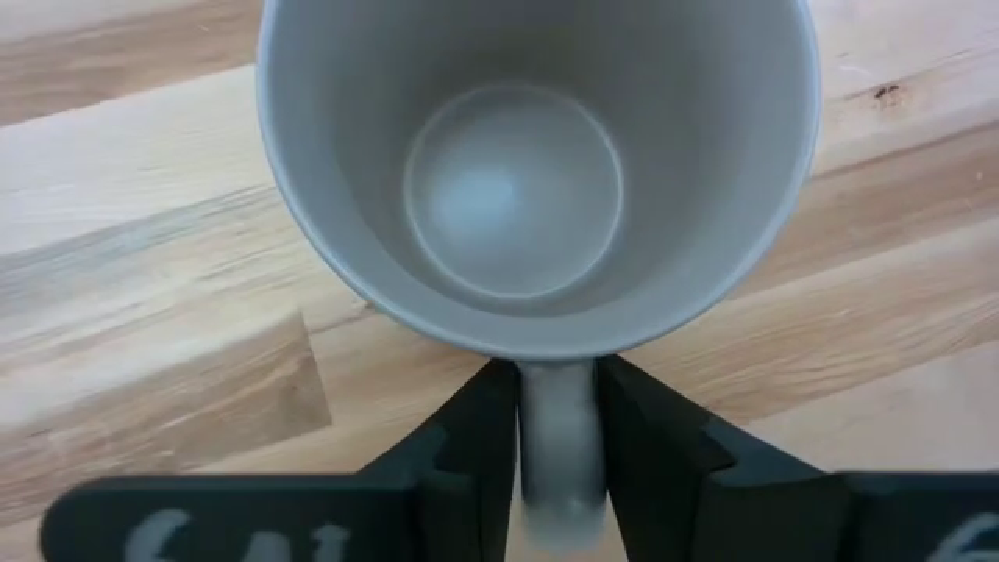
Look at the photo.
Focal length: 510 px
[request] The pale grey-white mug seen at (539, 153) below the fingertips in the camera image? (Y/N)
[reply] N.
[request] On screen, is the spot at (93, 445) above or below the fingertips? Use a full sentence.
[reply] In the photo, the spot at (93, 445) is below the fingertips.
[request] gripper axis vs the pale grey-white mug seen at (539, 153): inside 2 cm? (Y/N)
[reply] N
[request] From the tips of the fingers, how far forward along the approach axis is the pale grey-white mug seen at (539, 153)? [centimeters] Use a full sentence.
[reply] Along the gripper's pointing direction, the pale grey-white mug seen at (539, 153) lies ahead of the fingertips by 5.4 cm.
